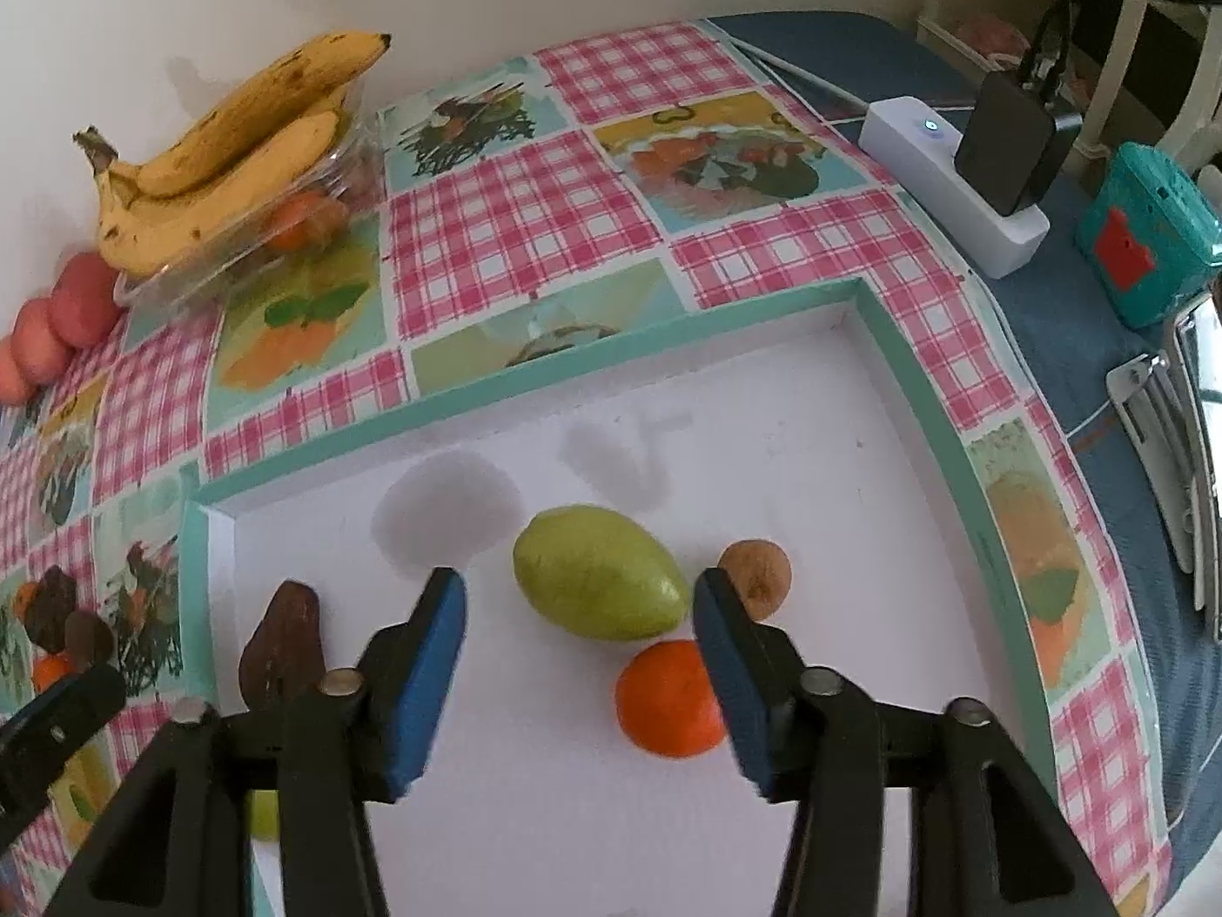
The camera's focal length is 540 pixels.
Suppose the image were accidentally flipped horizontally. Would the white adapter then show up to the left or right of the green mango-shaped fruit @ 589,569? left
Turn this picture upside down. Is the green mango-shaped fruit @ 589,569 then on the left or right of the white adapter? right
